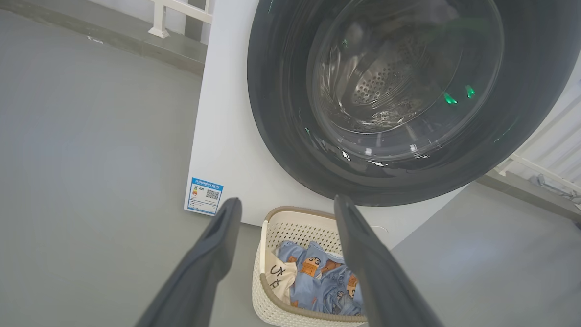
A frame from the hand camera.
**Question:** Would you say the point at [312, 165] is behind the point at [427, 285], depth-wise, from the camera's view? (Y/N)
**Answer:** N

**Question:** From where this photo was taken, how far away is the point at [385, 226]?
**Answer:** It's about 0.625 meters away.

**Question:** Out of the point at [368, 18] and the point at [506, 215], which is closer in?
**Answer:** The point at [368, 18].

